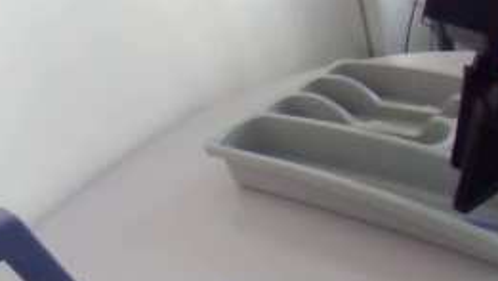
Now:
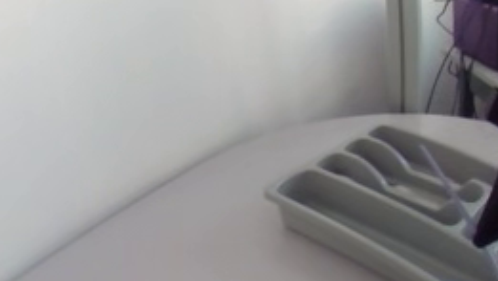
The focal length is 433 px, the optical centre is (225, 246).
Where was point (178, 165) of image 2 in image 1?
[127, 147]
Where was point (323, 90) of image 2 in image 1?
[283, 51]
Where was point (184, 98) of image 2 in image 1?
[121, 73]
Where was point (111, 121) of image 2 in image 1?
[41, 107]
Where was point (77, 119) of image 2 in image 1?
[2, 109]
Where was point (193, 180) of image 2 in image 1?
[142, 159]
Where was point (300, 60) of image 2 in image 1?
[251, 20]
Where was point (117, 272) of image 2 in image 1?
hidden
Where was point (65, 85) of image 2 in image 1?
out of view
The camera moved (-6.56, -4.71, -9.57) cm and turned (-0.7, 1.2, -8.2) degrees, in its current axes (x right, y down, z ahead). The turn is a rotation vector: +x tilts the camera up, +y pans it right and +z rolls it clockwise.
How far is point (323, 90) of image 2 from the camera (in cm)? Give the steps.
Same point in image 1: (283, 51)
Lens distortion: too large to triangulate
Estimated depth ≈ 101.1 cm
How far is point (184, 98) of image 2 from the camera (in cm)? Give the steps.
Same point in image 1: (121, 73)
Lens distortion: too large to triangulate
Estimated depth ≈ 74.2 cm
